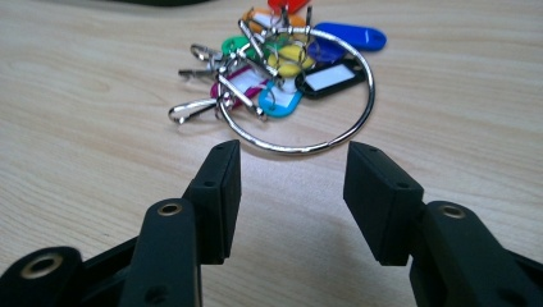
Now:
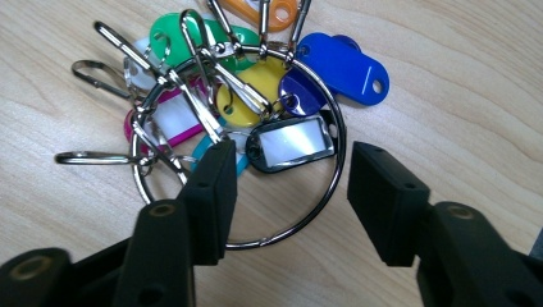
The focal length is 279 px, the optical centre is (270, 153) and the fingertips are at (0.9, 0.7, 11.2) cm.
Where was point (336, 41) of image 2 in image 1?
[337, 21]
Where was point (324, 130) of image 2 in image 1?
[350, 68]
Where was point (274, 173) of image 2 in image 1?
[322, 98]
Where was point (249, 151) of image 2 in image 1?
[299, 86]
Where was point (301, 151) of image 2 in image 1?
[338, 80]
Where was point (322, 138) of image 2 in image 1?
[350, 72]
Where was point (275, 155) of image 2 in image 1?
[320, 85]
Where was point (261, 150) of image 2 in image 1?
[308, 85]
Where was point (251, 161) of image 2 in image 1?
[303, 92]
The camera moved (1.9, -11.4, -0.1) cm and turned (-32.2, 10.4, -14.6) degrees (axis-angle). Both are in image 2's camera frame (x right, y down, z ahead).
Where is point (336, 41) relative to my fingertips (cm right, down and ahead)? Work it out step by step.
In image 1: (337, 21)
Lens distortion: small
With the camera's turn undone = (337, 21) rotated by (32.2, -10.4, 14.6) degrees = (383, -227)
Shift in y = -227 - 41 = -268 px
Pixels from centre = -227 - 153 = -380 px
Depth = (focal length · move down - pixels from centre · move ahead) / shift = (279 · (-11.4) - (-380) · (-0.1)) / (-268) = (-3180.6 - 38) / (-268) = -3218.6 / (-268) = 12.0 cm
Right of the camera = (x - centre x) · depth / focal length = (336 - 270) · 12.0 / 279 = 2.8 cm
Down from the camera = (y - centre y) · depth / focal length = (41 - 153) · 12.0 / 279 = -4.8 cm
Offset = (right, down, depth) - fingertips = (2.8, -4.8, 12.0) - (0.9, 0.7, 11.2) = (1.9, -5.5, 0.8) cm
Between the fingers? no
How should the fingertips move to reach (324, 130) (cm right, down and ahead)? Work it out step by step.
In image 1: (350, 68)
Lens distortion: small
With the camera's turn undone = (350, 68) rotated by (32.2, -10.4, 14.6) degrees = (367, -124)
Shift in y = -124 - 130 = -254 px
Pixels from centre = -124 - 153 = -277 px
Depth = (focal length · move down - pixels from centre · move ahead) / shift = (279 · (-11.4) - (-277) · (-0.1)) / (-254) = (-3180.6 - 27.7) / (-254) = -3208.3 / (-254) = 12.6 cm
Right of the camera = (x - centre x) · depth / focal length = (324 - 270) · 12.6 / 279 = 2.4 cm
Down from the camera = (y - centre y) · depth / focal length = (130 - 153) · 12.6 / 279 = -1.0 cm
Offset = (right, down, depth) - fingertips = (2.4, -1.0, 12.6) - (0.9, 0.7, 11.2) = (1.5, -1.7, 1.4) cm
Between the fingers? no
